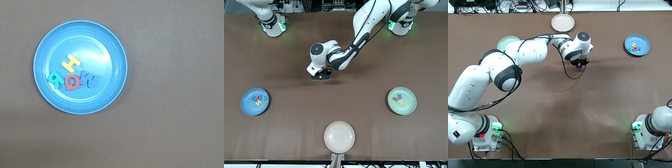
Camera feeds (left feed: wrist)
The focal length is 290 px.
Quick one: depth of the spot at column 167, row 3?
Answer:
That's 25.5 in.
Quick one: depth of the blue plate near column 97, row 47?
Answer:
That's 24.8 in.
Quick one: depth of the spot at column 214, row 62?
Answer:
That's 26.1 in.
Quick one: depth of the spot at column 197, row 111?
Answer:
That's 26.1 in.
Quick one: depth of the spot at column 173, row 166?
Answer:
That's 26.1 in.
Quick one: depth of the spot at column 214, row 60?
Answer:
That's 26.1 in.
